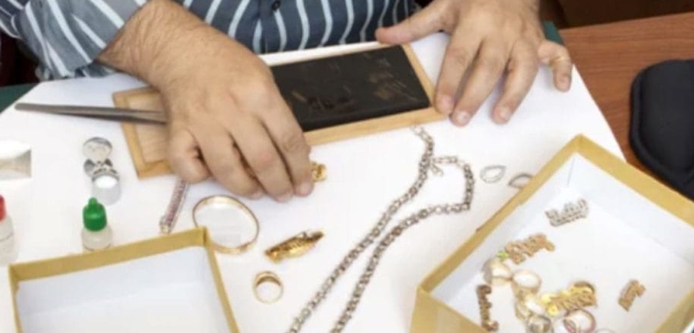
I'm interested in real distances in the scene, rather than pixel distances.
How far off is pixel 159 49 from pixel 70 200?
0.61ft

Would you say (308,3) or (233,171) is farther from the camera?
(308,3)

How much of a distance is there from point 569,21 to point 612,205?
136 cm

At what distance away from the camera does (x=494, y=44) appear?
1193 millimetres

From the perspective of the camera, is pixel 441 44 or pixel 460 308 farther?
pixel 441 44

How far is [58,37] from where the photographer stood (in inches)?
45.0

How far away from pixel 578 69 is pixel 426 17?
0.59 ft

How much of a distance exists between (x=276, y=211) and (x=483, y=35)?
1.07ft

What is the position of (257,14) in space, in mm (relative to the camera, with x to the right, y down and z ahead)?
(-105, -178, 1284)

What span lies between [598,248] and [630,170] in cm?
8

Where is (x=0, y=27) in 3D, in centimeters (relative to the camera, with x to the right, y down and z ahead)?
(-38, -15, 121)

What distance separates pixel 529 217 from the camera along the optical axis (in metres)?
1.05

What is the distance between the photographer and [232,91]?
104 cm

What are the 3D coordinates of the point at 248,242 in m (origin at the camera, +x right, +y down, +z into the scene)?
(-0.09, 0.07, 1.01)

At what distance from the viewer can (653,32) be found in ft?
4.20

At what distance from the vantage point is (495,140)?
1.14 metres

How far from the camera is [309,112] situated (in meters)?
1.11

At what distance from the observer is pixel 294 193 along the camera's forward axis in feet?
3.45

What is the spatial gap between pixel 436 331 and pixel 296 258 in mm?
163

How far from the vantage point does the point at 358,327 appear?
95 cm
